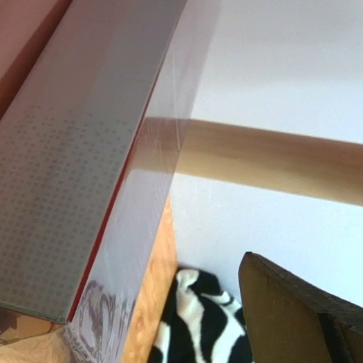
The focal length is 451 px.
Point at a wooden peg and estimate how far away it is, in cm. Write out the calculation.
Location: (309, 166)
Edge pixels: (304, 195), (313, 138)
Span in pixels = √((313 − 304)² + (195 − 138)²) = 58 px
Actual span ≈ 2.8 cm
Depth = focal length × actual span / span in pixels = 451 × 2.8 / 58 = 21.8 cm
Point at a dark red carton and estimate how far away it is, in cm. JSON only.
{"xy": [81, 151], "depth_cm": 11.4}
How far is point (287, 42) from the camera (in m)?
0.325
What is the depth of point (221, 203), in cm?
54.4
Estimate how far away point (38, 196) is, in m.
0.106
